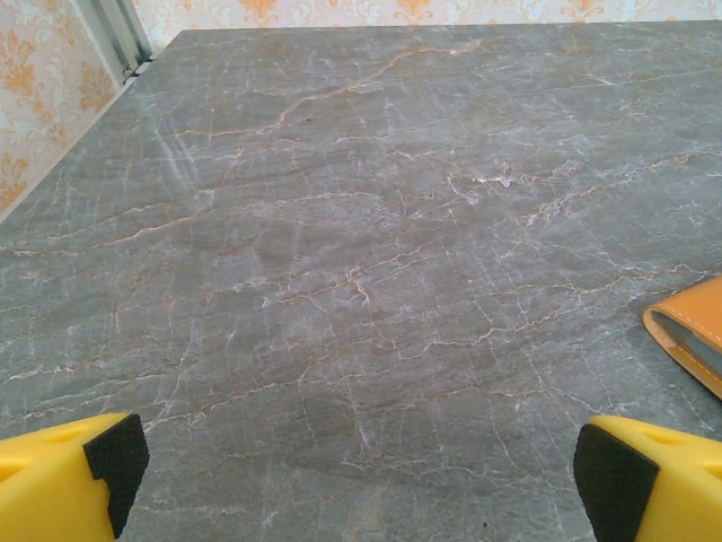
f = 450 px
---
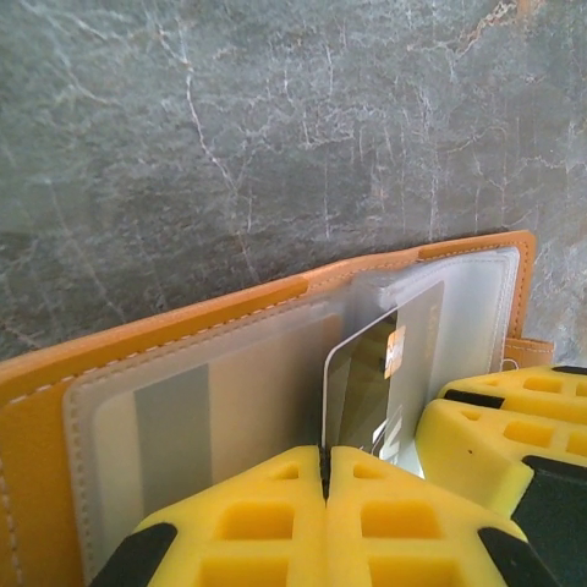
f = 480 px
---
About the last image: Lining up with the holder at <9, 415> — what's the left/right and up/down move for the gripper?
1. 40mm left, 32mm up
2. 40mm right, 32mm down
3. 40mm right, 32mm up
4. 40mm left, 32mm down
1.
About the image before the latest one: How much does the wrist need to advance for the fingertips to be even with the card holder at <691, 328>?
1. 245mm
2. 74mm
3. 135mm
2.
